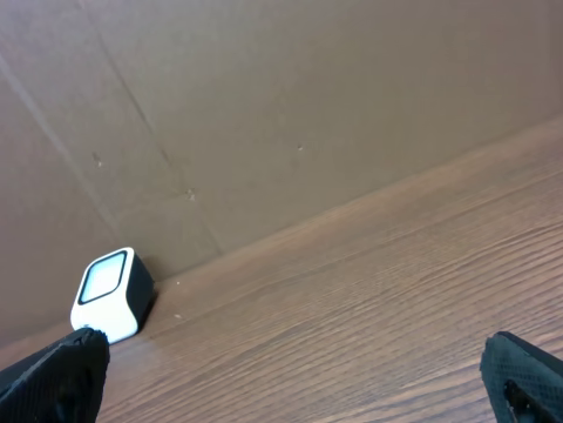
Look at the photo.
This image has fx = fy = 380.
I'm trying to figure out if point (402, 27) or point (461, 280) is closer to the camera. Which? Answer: point (461, 280)
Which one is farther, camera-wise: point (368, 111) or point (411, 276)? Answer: point (368, 111)
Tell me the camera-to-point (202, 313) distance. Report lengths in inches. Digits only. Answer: 20.9
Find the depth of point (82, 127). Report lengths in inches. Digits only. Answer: 23.2
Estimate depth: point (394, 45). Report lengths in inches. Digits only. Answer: 21.8
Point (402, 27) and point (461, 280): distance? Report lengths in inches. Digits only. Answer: 15.1
